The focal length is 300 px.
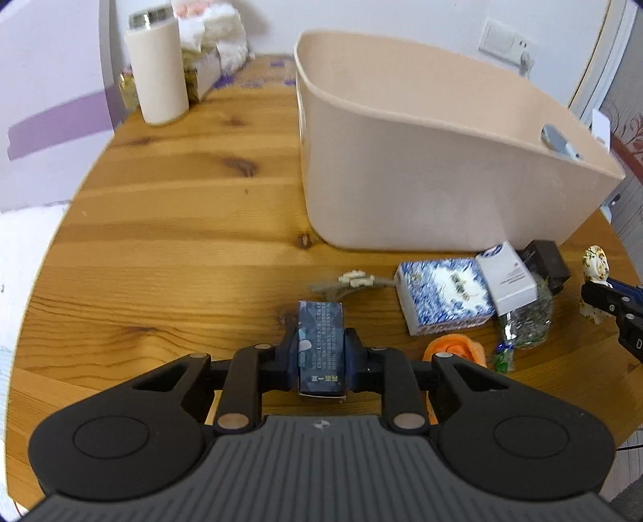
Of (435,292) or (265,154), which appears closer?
(435,292)

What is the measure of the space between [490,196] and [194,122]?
12.89 inches

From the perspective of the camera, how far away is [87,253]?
19.7 cm

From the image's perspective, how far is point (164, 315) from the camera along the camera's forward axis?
0.582ft

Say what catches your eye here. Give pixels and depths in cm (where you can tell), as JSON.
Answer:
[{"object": "steel cap", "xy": [151, 17]}, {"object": "round pine table", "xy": [169, 225], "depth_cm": 22.0}]

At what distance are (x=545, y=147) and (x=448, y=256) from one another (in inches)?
8.35

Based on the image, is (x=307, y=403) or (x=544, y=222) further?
(x=544, y=222)

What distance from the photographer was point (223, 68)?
1.285 ft

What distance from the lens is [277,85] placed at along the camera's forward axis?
388mm

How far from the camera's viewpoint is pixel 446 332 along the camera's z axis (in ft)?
0.621

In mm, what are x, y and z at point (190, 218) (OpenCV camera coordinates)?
(-107, -35, 226)

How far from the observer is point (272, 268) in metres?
0.207

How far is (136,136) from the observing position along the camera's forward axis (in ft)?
0.970

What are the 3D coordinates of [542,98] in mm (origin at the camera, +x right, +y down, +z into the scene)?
(263, -195, 245)

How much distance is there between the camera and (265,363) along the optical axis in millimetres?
98

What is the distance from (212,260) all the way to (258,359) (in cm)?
13.0

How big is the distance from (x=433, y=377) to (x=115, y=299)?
20.6cm
